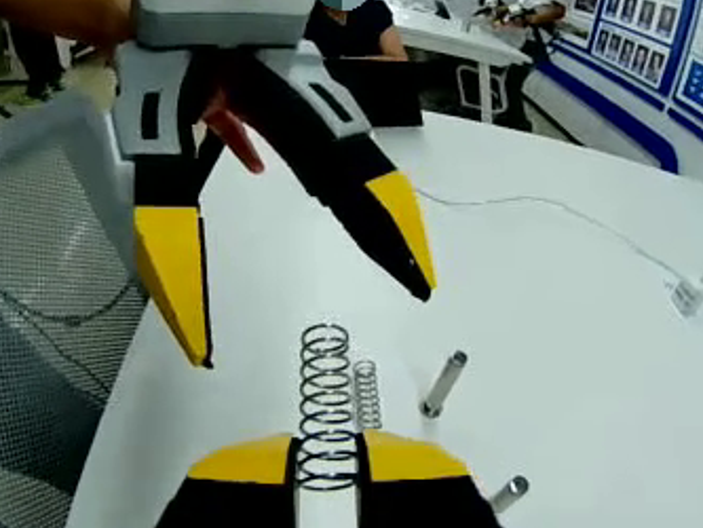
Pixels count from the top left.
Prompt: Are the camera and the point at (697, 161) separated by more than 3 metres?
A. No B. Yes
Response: A.

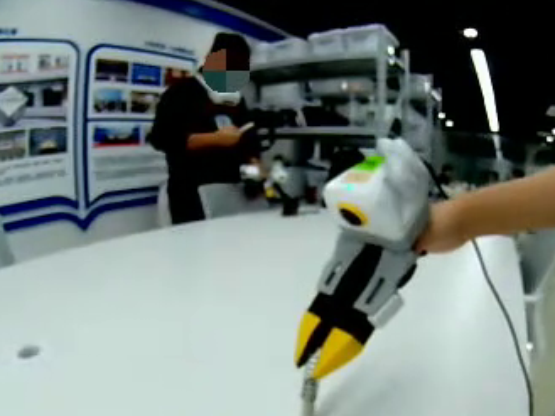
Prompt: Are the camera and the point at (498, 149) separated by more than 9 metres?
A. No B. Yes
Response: A.

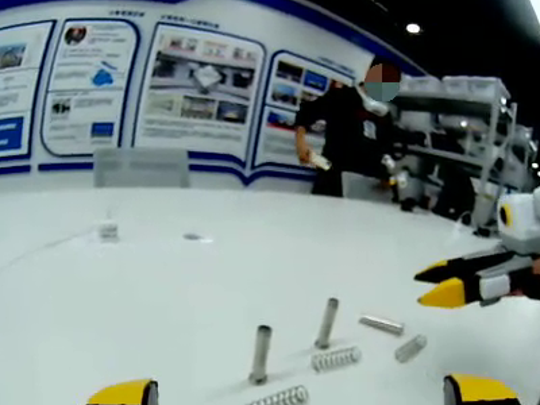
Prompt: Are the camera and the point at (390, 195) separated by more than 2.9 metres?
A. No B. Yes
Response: A.

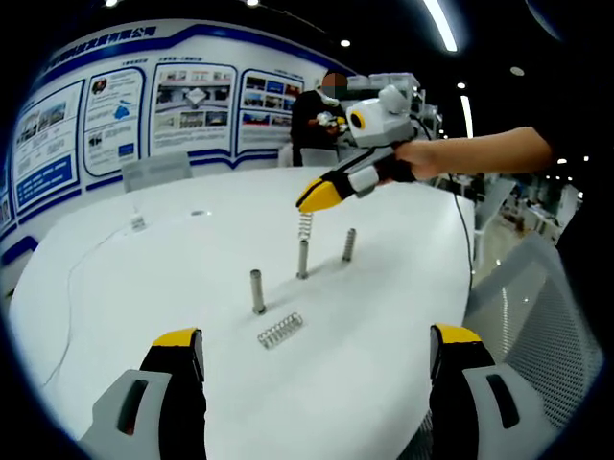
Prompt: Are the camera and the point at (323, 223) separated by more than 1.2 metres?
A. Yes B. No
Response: B.

